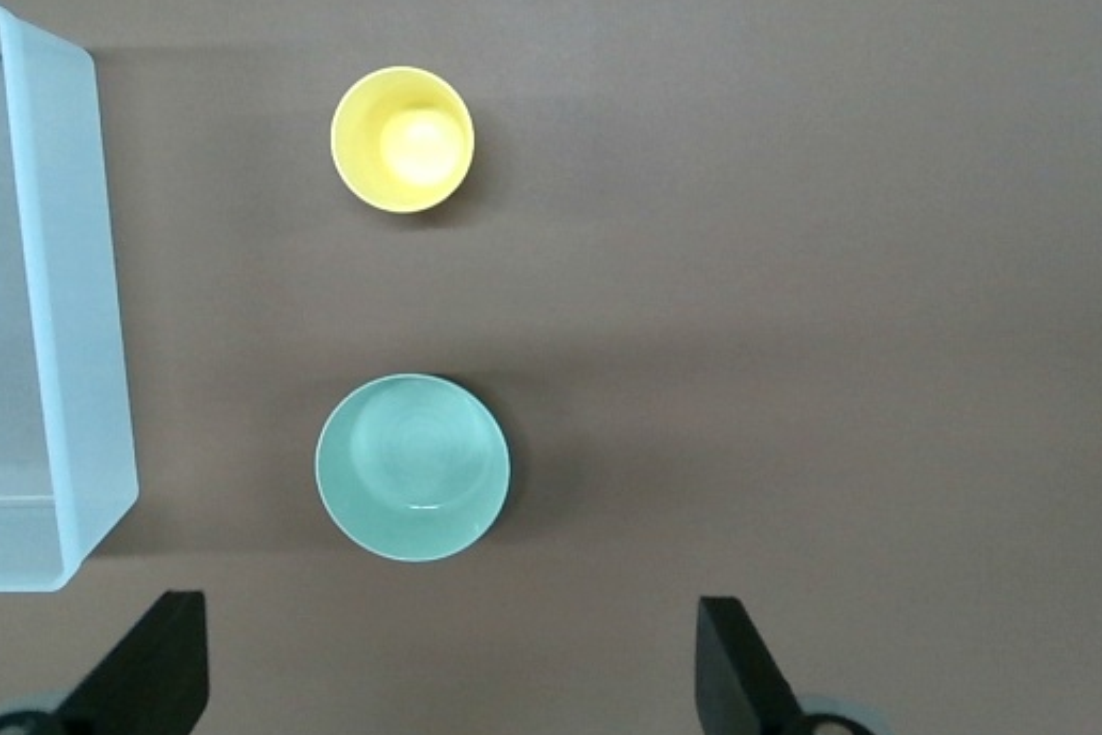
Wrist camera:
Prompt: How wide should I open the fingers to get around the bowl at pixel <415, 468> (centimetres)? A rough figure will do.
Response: 13 cm

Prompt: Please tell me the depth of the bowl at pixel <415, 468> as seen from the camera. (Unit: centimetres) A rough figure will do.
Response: 56 cm

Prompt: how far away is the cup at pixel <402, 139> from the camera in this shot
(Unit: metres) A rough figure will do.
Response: 0.52 m

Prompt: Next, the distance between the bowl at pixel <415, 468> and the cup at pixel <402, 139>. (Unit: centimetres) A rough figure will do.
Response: 22 cm

